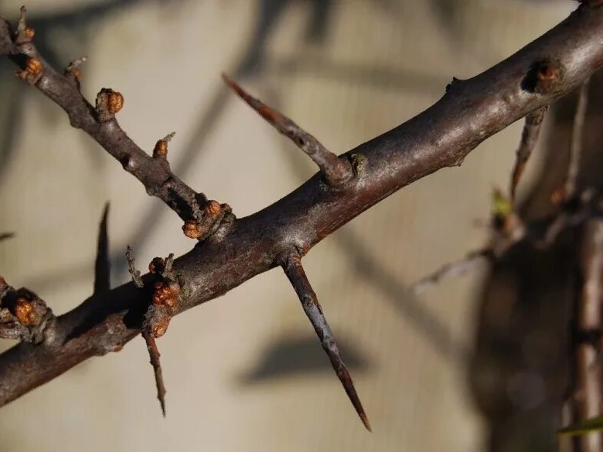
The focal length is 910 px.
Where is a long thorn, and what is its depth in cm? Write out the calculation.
Pixel: (322, 329)
Edges: (288, 256), (369, 429)
Size in pixels = sqrt((369 - 288)^2 + (429 - 256)^2) = 191 px
Actual size ≈ 2.2 cm
Depth = focal length * actual size / size in pixels = 910 * 2.2 / 191 = 10.5 cm
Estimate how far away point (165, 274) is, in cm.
11.2
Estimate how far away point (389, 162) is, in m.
0.114
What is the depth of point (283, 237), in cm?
11.4
